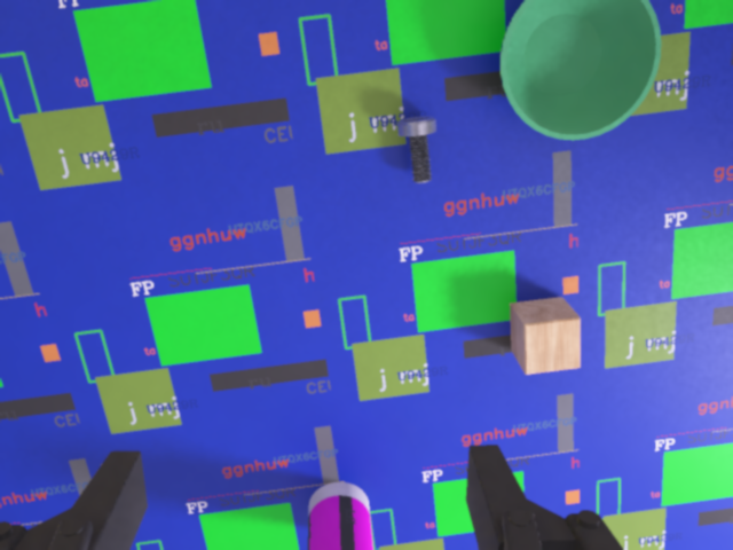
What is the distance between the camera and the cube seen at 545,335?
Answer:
about 43.0 centimetres
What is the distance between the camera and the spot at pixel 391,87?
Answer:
about 40.7 centimetres
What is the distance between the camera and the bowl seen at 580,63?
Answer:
about 40.5 centimetres
